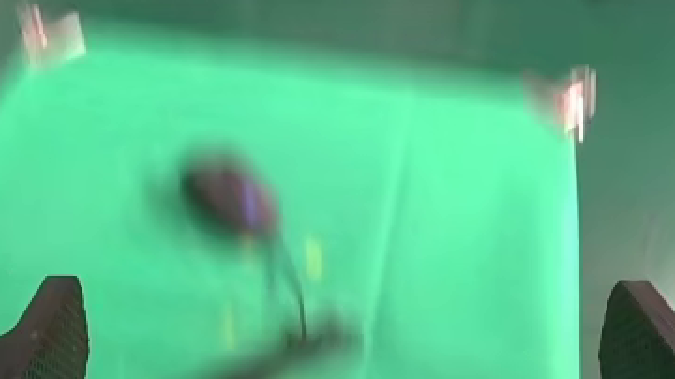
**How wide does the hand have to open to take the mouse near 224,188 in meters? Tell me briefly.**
The mouse near 224,188: about 0.056 m.

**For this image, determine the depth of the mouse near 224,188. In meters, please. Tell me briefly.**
About 0.675 m from the camera.

